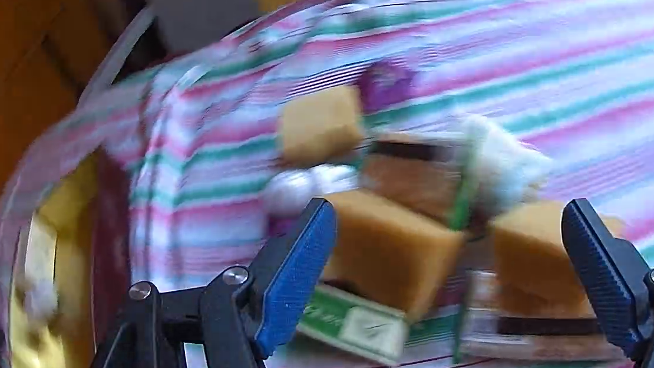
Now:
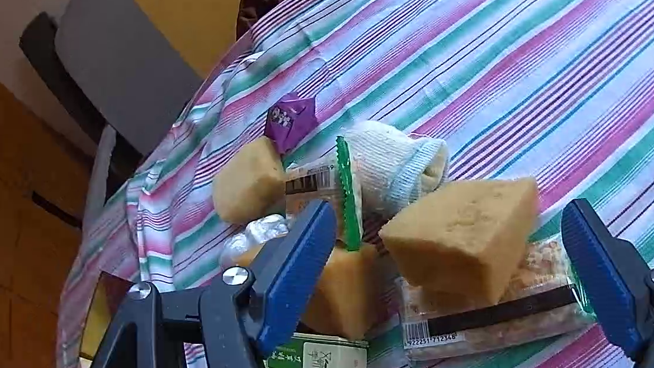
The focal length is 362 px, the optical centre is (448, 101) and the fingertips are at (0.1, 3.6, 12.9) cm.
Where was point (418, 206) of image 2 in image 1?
[526, 209]
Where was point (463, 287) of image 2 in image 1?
[558, 295]
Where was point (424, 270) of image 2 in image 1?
[528, 269]
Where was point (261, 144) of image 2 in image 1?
[346, 93]
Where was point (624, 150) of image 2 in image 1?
out of view
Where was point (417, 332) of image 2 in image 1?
[485, 326]
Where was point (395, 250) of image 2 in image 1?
[499, 242]
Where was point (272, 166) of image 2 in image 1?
[355, 118]
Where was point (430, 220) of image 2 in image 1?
[546, 225]
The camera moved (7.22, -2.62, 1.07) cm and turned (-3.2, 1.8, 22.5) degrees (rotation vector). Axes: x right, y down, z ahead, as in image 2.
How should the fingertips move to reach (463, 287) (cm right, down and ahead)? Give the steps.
Match in image 1: (558, 295)
Lens distortion: too large to triangulate
Depth by eye: about 14.8 cm
Right of the camera: about 0.7 cm
Down from the camera: about 8.4 cm
From the fingertips = (right, down, depth) - fingertips = (0.7, 8.4, 14.8) - (0.1, 3.6, 12.9) = (0.6, 4.8, 1.9) cm
Would the fingertips close on that exact spot? no
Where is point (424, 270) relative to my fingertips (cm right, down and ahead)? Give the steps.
Match in image 1: (528, 269)
Lens distortion: too large to triangulate
Depth by eye: about 16.1 cm
Right of the camera: about -1.2 cm
Down from the camera: about 8.2 cm
From the fingertips = (right, down, depth) - fingertips = (-1.2, 8.2, 16.1) - (0.1, 3.6, 12.9) = (-1.3, 4.6, 3.2) cm
Would the fingertips close on that exact spot? no
